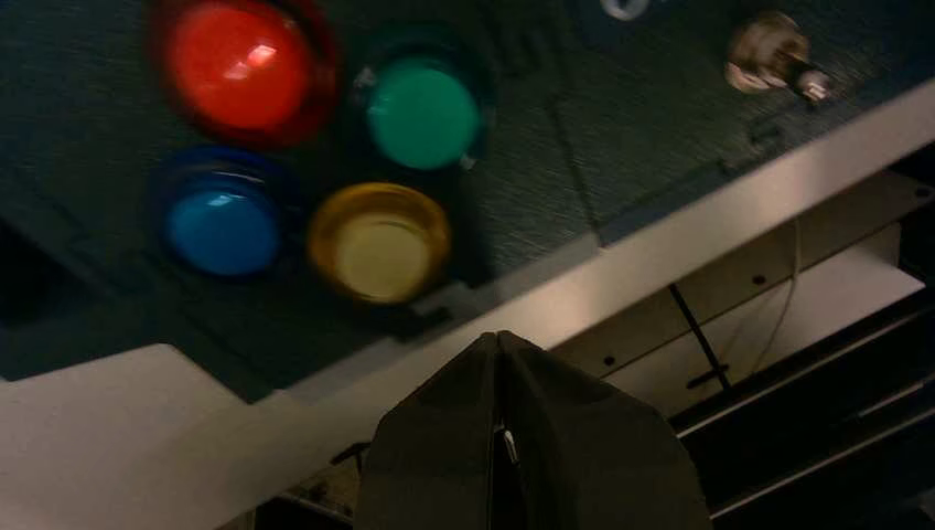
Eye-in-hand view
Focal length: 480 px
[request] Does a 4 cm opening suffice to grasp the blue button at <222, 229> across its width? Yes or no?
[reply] yes
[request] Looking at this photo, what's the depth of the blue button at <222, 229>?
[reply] I'd estimate 9.9 cm.
